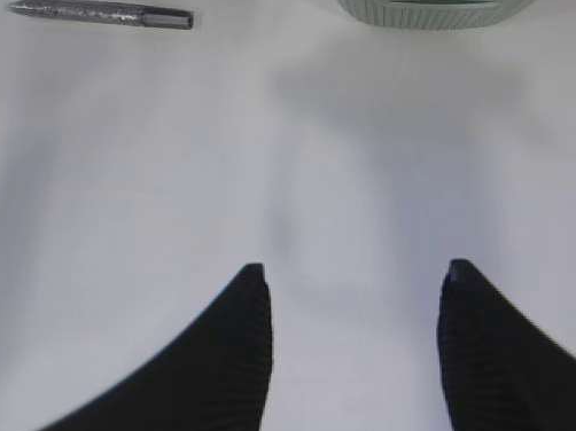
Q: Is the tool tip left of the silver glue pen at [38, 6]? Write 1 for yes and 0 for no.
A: 0
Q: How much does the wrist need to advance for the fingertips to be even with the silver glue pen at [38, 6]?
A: 318 millimetres.
